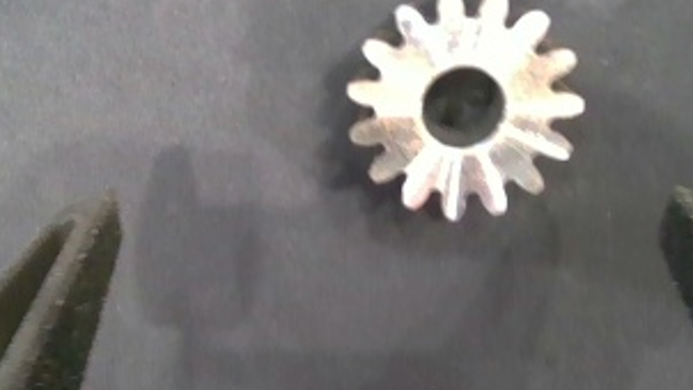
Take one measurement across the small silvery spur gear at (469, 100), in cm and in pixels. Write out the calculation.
True size ≈ 3.5 cm
Edges: (372, 111), (566, 91)
Apparent size = √((566 − 372)² + (111 − 91)²) = 195 px
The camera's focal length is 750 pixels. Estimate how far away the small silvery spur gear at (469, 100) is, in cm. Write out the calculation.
Depth = focal length × true size ÷ apparent size = 750 × 3.5 ÷ 195 = 13.5 cm
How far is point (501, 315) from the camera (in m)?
0.173
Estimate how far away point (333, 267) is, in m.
0.175
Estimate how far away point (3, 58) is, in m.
0.168
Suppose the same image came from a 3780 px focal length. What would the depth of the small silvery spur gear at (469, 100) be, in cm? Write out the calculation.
Depth = focal length × true size ÷ apparent size = 3780 × 3.5 ÷ 195 = 67.8 cm
